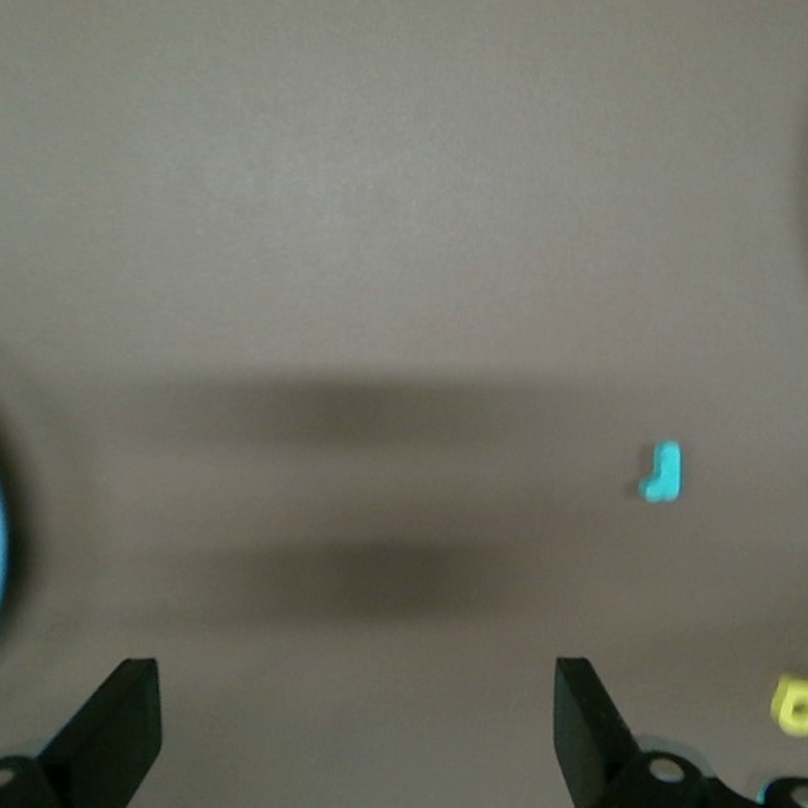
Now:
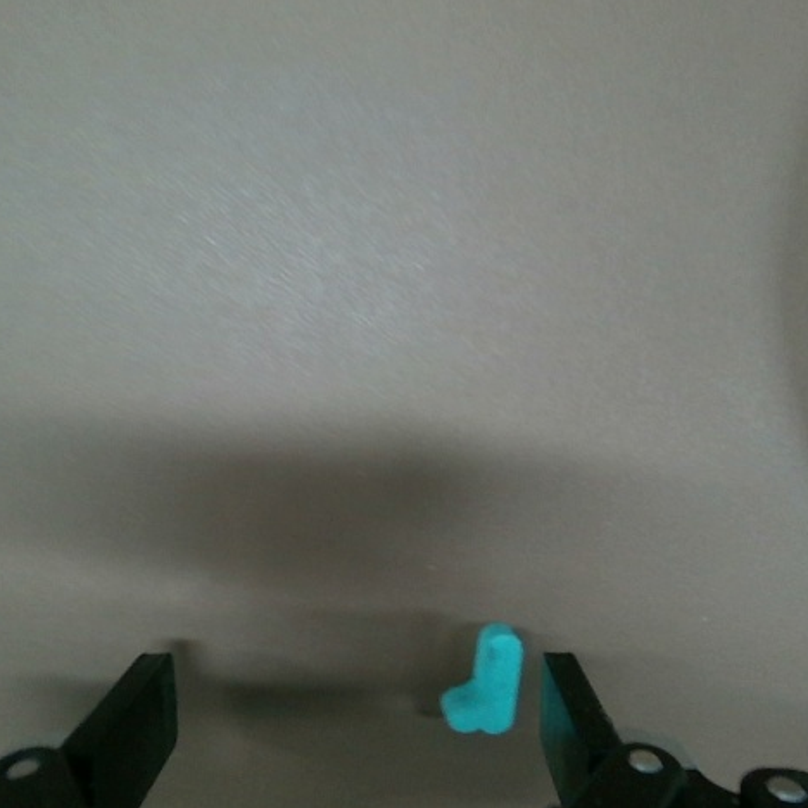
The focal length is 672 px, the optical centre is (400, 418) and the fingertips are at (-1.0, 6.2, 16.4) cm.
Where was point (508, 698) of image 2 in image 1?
[675, 477]
